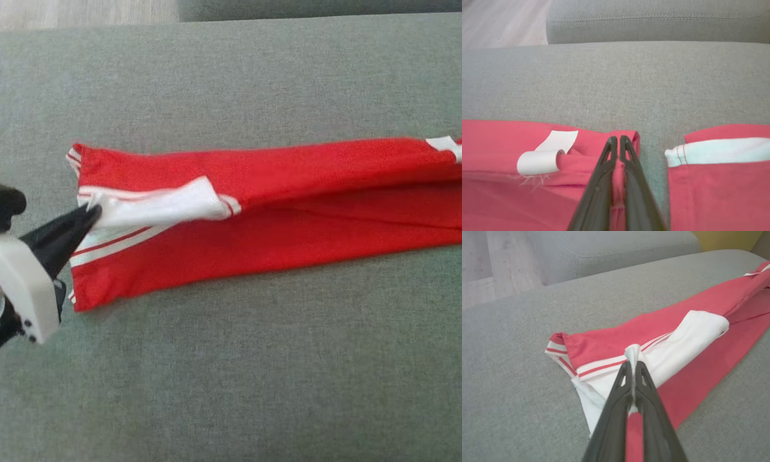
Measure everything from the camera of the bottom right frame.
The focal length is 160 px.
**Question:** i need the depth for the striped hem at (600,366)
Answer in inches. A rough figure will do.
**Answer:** The striped hem at (600,366) appears at a camera distance of 7 inches.

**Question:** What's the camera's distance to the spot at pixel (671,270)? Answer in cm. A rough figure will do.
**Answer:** The distance between the lens and the spot at pixel (671,270) is 35 centimeters.

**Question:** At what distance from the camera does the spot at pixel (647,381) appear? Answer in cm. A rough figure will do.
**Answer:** Relative to the camera, the spot at pixel (647,381) sits at a depth of 8 centimeters.

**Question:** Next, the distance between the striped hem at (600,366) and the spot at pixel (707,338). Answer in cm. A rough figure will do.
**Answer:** A straight line from the striped hem at (600,366) to the spot at pixel (707,338) would be 11 centimeters long.

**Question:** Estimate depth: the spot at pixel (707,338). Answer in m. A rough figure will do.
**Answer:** The range from the camera to the spot at pixel (707,338) is 0.13 meters.

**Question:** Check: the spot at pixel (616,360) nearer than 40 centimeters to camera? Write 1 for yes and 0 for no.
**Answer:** 1

